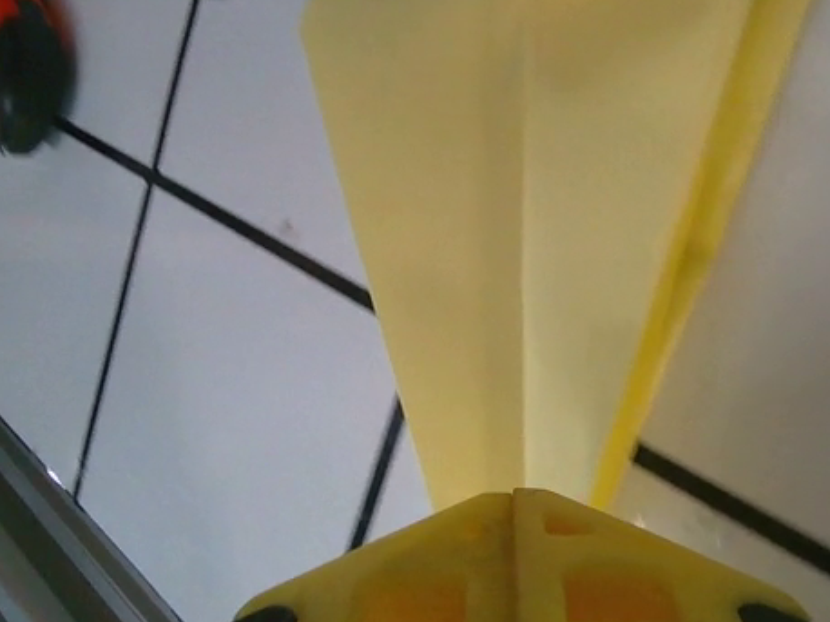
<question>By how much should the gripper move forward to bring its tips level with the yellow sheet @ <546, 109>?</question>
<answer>approximately 4.7 cm</answer>
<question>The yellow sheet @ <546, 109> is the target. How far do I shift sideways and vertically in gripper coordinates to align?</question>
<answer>right: 0.6 cm, then up: 4.4 cm</answer>
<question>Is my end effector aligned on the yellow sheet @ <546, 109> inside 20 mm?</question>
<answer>no</answer>
